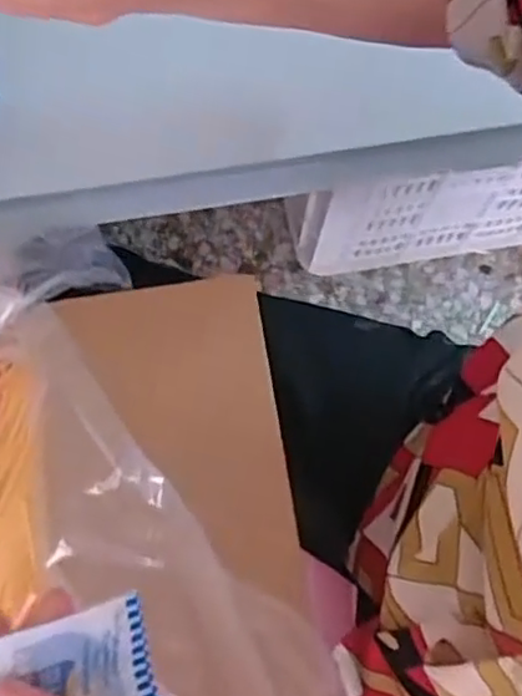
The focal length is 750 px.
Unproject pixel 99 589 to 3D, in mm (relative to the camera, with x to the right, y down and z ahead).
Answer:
(-80, 119, 365)

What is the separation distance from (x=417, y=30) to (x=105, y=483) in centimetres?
28.7

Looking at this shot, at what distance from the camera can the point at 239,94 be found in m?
0.484

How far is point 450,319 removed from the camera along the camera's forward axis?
1.205 meters

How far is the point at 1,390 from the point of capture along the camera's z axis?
48.2 cm

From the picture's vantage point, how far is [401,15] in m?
0.388

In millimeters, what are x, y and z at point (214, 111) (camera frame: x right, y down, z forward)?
(-31, -159, 496)

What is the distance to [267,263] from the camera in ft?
3.964

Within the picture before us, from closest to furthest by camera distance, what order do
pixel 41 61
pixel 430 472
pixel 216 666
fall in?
pixel 216 666, pixel 430 472, pixel 41 61

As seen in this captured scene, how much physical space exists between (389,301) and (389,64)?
0.757m

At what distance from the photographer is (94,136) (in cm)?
50.4

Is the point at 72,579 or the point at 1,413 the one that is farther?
the point at 1,413

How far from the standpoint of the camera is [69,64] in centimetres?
46.2

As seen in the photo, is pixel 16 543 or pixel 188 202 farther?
pixel 188 202

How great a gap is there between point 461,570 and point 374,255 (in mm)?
881

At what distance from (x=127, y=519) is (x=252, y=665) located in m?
0.090

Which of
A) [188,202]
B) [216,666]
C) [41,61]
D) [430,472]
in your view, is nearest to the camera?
[216,666]

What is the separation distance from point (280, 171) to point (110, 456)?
0.799ft

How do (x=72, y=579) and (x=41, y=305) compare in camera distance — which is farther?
(x=41, y=305)

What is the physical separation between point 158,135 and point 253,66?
0.083m

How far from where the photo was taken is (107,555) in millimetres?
367

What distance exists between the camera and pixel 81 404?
14.53 inches

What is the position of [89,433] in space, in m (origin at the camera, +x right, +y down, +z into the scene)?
(-0.086, 0.043, 0.367)
